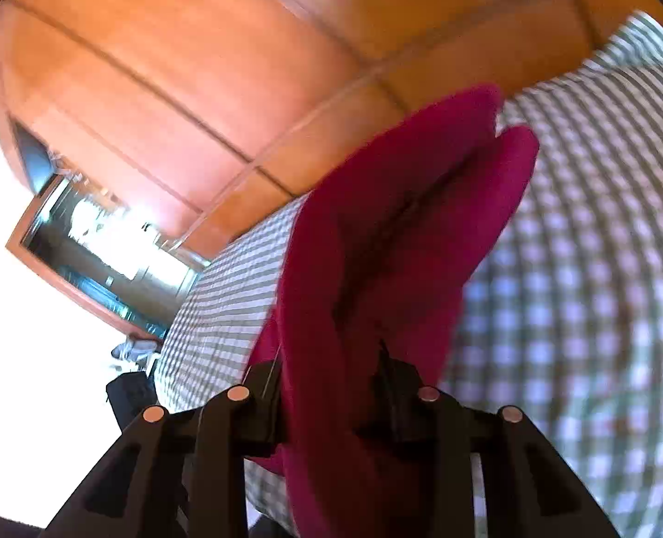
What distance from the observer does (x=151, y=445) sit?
5.1cm

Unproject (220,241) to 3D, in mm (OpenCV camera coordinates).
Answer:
(-422, -105, 1024)

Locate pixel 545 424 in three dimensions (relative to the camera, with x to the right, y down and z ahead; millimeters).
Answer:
(152, 109, 136)

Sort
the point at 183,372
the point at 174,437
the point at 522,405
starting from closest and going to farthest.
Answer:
the point at 174,437 < the point at 522,405 < the point at 183,372

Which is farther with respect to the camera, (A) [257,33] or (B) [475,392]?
(A) [257,33]

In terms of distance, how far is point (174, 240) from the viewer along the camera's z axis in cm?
110.3

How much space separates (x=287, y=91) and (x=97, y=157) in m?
0.766

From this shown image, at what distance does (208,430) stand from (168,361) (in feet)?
3.288

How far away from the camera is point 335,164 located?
613 mm

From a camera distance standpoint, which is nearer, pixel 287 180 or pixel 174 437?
pixel 174 437

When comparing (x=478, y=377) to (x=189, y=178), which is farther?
(x=189, y=178)

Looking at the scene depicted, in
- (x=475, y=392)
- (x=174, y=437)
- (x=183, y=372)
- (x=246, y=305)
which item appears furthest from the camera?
(x=183, y=372)

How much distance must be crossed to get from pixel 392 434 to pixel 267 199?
0.761m

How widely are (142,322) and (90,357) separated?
96.7 centimetres

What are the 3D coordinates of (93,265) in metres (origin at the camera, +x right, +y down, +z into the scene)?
(-3.014, -0.047, 2.676)

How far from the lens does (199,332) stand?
0.710m

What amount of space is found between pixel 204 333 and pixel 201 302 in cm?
16.1

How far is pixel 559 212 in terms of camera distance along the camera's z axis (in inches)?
7.73

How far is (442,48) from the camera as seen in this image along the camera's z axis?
1.035 feet

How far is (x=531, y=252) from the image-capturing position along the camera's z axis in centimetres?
20.6

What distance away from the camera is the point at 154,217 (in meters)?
0.971

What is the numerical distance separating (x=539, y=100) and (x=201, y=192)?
0.871 meters

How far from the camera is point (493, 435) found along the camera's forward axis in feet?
0.206
